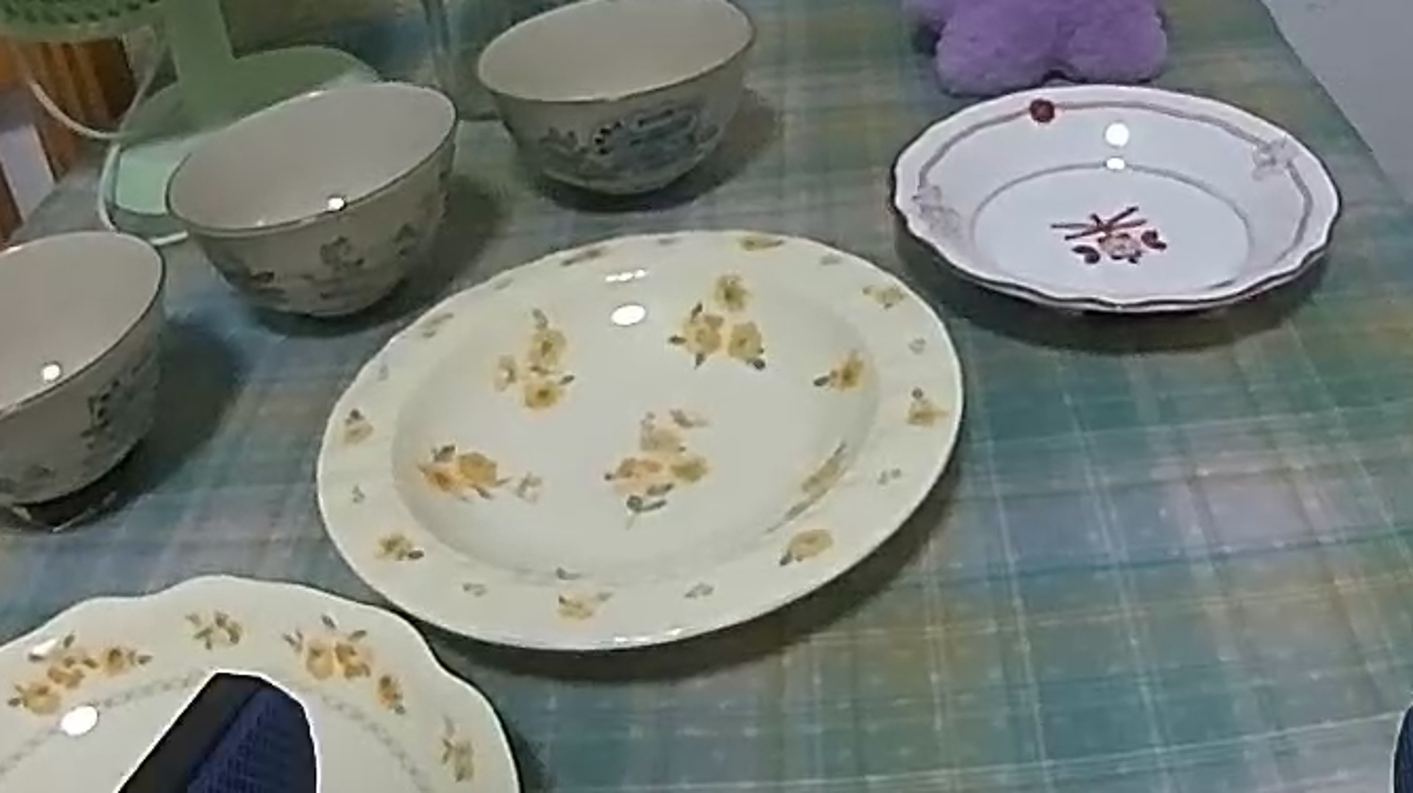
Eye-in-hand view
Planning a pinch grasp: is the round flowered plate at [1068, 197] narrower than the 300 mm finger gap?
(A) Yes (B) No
(A) Yes
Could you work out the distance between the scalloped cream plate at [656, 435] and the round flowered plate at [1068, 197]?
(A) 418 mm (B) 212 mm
(B) 212 mm
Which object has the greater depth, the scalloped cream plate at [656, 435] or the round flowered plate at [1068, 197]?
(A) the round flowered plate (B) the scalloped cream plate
(A) the round flowered plate
